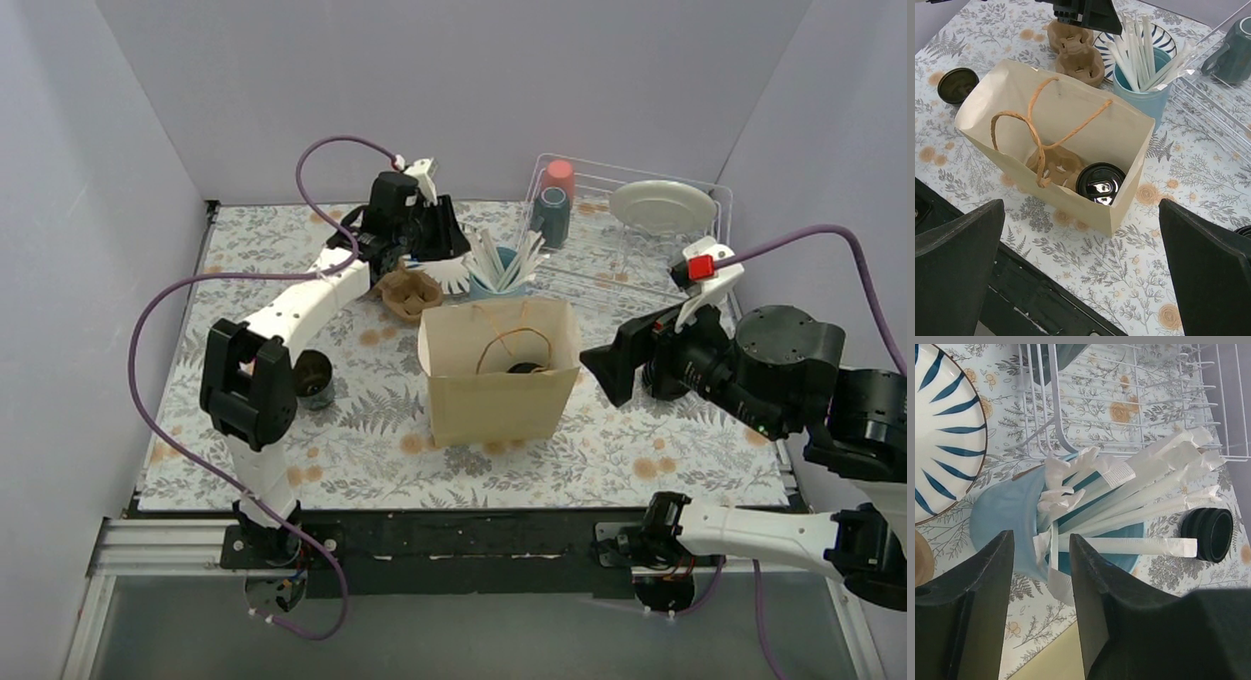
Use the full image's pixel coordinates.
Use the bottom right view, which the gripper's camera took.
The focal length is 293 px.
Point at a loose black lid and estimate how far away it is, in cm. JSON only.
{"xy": [1209, 535], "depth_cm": 45.2}
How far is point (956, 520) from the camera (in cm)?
31.9
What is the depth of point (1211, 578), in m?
0.532
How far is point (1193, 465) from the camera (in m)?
0.206
